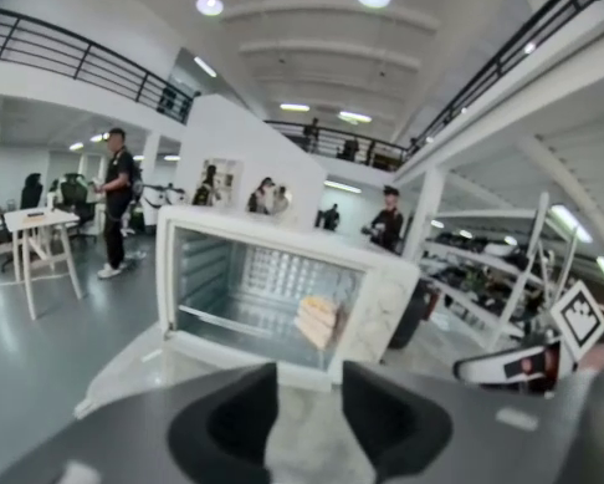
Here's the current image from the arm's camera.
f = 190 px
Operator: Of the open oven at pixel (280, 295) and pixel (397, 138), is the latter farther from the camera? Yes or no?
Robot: yes
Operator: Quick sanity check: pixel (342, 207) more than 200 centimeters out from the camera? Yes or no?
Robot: yes
